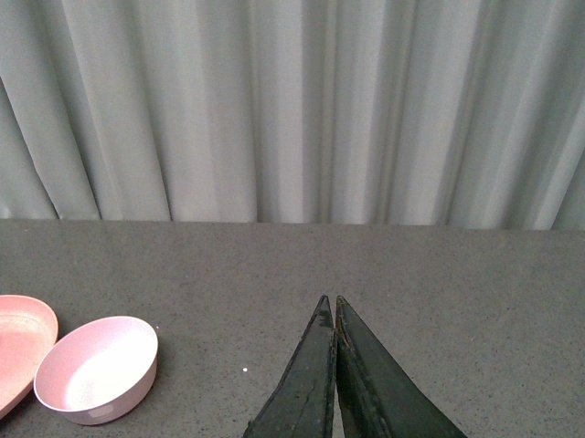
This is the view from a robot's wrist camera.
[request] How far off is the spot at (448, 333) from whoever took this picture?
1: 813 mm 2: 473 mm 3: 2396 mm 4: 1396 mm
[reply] 2
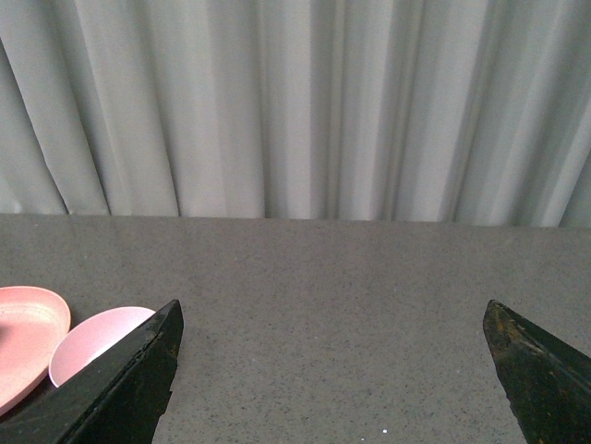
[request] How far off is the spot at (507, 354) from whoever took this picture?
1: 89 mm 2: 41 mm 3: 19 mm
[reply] 1
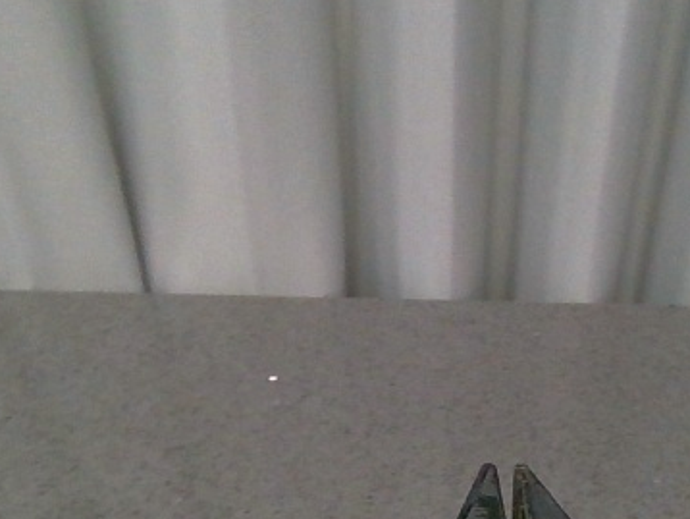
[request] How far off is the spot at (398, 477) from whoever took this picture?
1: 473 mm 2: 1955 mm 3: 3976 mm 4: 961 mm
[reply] 1
